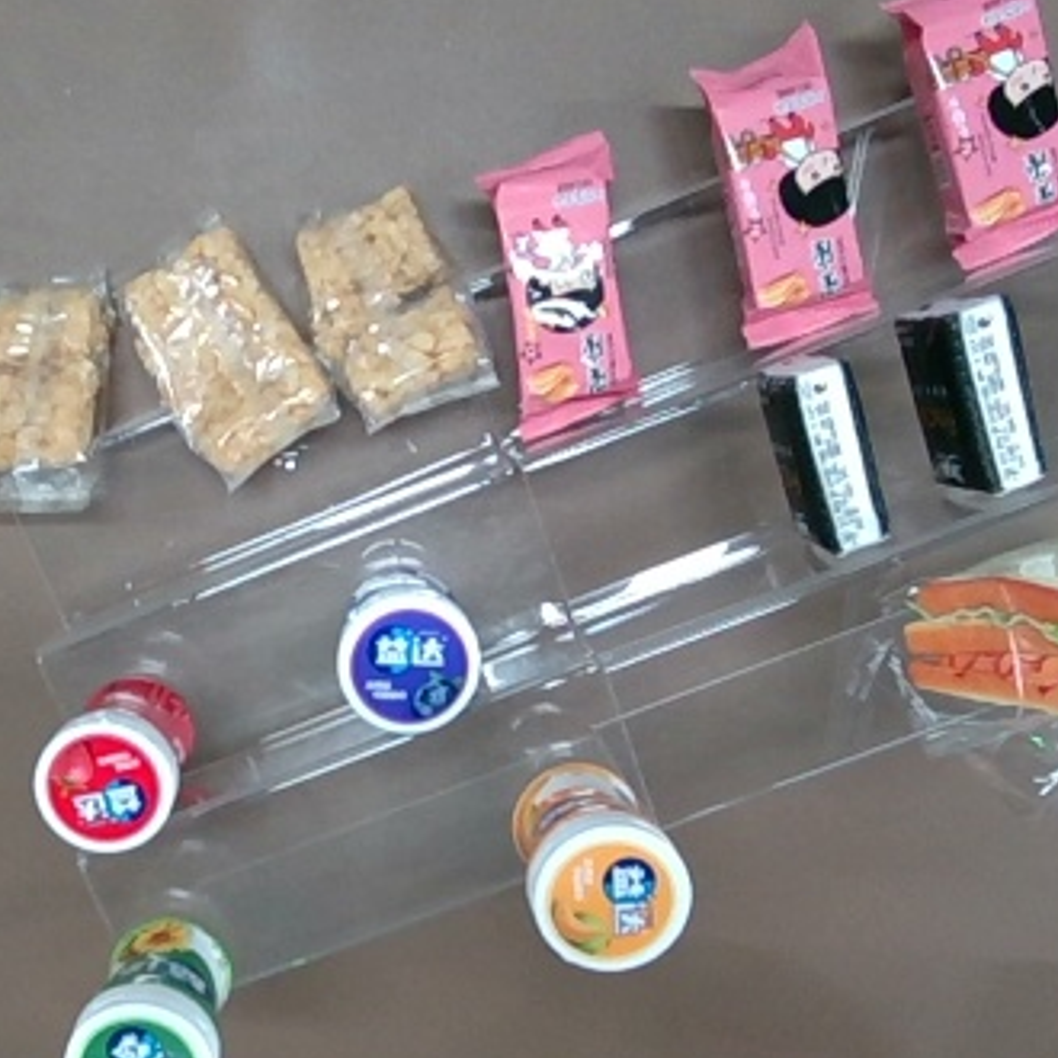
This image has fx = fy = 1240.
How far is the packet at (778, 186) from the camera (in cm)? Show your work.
Actual size ≈ 5.1 cm
Edges: (724, 199), (840, 173)
Size in the image = √((840 - 724)² + (199 - 173)²) = 119 px
Depth = focal length × actual size / size in the image = 1240 × 5.1 / 119 = 53.1 cm
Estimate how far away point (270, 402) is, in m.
0.569
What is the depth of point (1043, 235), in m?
0.549
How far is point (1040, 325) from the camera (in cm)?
59.6
